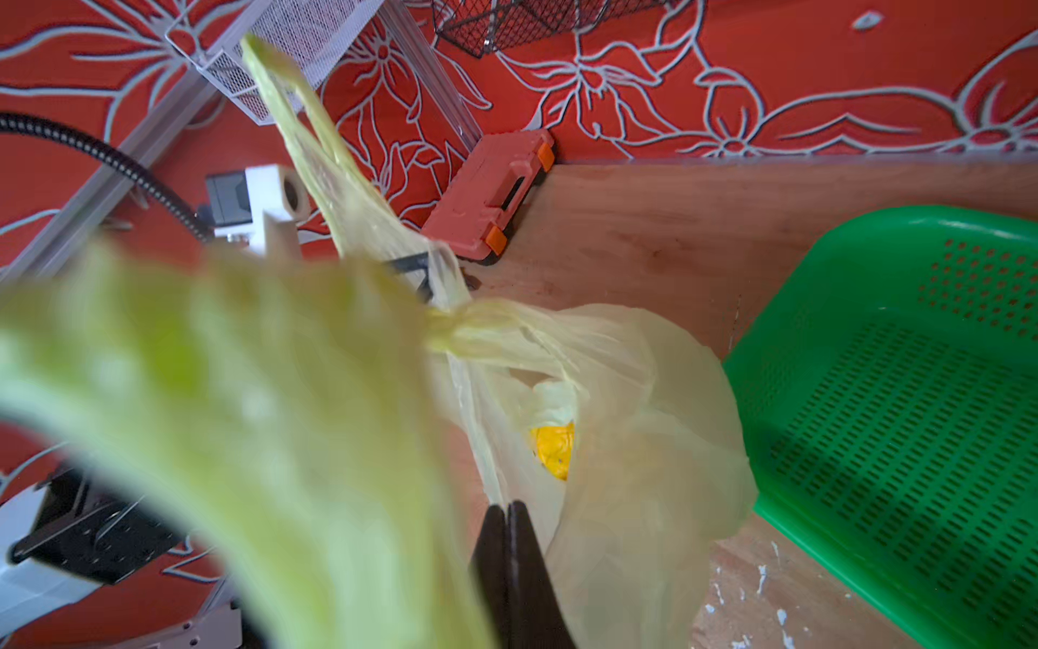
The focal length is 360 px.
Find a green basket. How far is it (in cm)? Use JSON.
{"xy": [881, 368], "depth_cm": 32.9}
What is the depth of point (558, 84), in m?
0.597
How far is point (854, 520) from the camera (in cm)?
29.4
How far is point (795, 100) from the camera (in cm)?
44.0
